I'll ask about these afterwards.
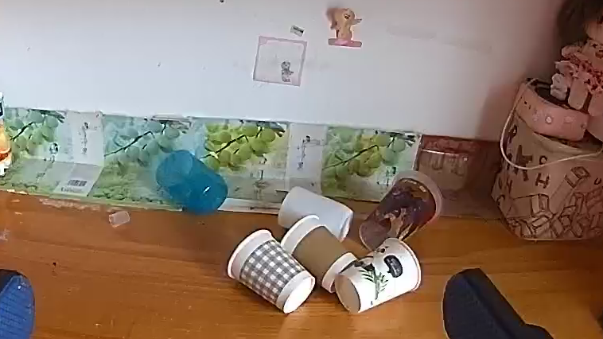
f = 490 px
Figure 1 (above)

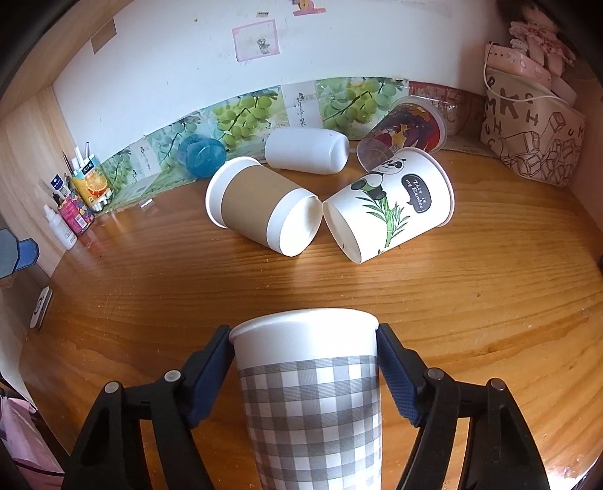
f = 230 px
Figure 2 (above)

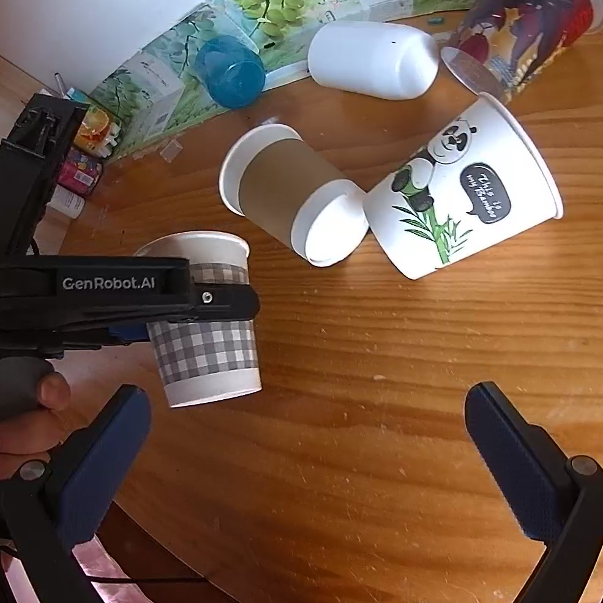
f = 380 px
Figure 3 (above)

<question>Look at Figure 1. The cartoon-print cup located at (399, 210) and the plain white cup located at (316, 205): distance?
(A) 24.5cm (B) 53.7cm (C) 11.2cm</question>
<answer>C</answer>
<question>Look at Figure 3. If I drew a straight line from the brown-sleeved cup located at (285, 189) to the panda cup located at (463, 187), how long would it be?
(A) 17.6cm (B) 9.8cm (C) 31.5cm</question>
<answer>B</answer>
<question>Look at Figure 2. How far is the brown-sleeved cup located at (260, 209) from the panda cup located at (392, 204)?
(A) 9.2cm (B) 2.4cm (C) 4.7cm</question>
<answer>A</answer>
